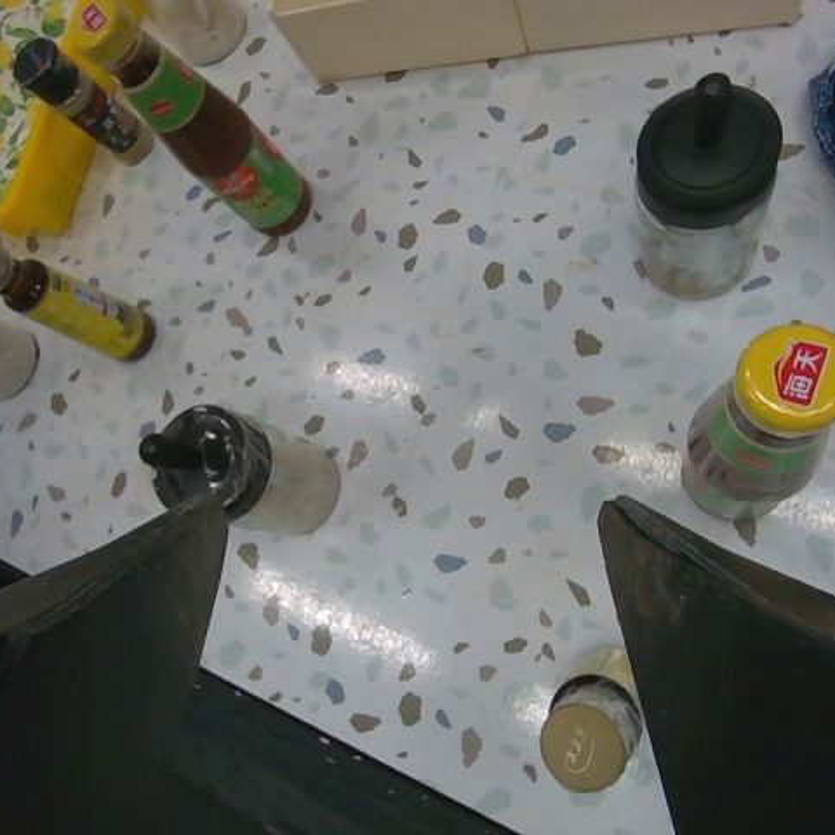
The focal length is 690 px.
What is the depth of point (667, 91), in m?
0.43
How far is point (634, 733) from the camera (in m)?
0.24
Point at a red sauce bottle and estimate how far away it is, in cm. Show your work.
Position in the image: (202, 126)
Opposite edges: (164, 139), (215, 89)
Size in pixels = sqrt((215 - 164)^2 + (139 - 89)^2) = 71 px
Actual size ≈ 4.2 cm
Depth = focal length * actual size / size in pixels = 690 * 4.2 / 71 = 40.8 cm
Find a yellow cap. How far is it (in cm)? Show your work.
Position in the image: (797, 373)
Opposite edges: (796, 326), (796, 432)
Size in pixels = 432 - 326 = 106 px
Actual size ≈ 3.2 cm
Depth = focal length * actual size / size in pixels = 690 * 3.2 / 106 = 20.8 cm
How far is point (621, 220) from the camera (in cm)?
42.7
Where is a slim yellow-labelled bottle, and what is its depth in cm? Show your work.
Position in the image: (75, 308)
Opposite edges: (35, 321), (58, 272)
Size in pixels = sqrt((58 - 35)^2 + (321 - 272)^2) = 54 px
Actual size ≈ 3.6 cm
Depth = focal length * actual size / size in pixels = 690 * 3.6 / 54 = 46.0 cm
